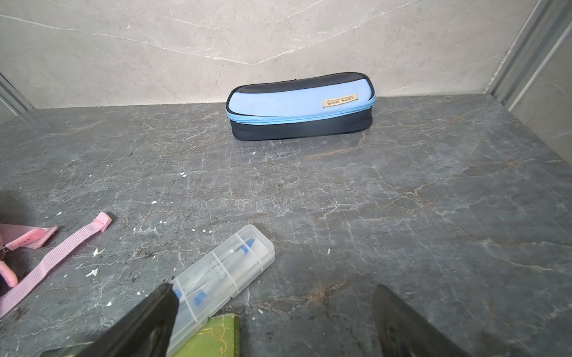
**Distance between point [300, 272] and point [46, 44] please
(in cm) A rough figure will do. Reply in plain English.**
Roughly 73 centimetres.

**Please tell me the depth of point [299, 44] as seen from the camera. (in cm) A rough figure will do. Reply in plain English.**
38 centimetres.

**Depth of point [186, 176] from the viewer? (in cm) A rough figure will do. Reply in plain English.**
Estimated at 29 centimetres.

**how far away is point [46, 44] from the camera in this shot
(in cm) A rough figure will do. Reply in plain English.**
Its depth is about 47 centimetres.

